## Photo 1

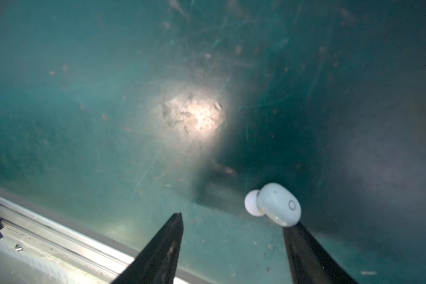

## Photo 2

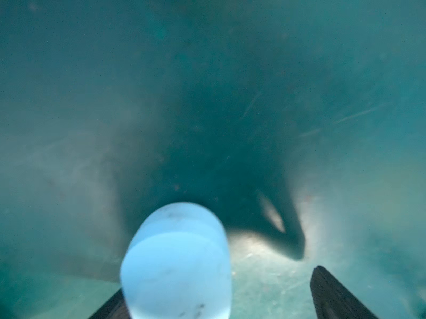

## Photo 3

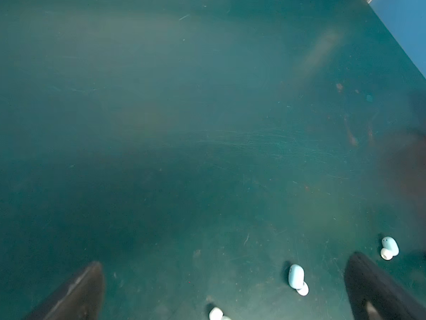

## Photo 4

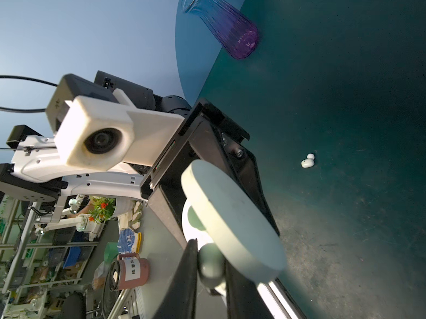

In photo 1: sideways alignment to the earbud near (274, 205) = right 17 mm
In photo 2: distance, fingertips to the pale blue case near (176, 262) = 48 mm
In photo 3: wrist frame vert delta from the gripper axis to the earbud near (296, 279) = down 158 mm
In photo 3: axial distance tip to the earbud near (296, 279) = 95 mm
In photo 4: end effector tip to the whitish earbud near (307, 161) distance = 312 mm
